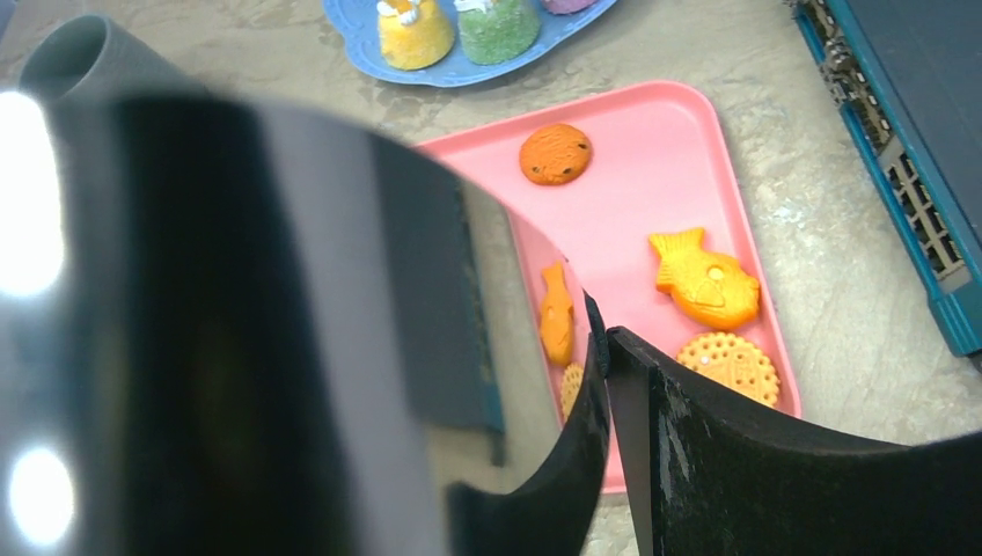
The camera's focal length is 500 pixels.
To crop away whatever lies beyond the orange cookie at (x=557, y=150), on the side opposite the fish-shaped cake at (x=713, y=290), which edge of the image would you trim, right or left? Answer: Left
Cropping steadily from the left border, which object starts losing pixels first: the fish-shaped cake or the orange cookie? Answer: The orange cookie
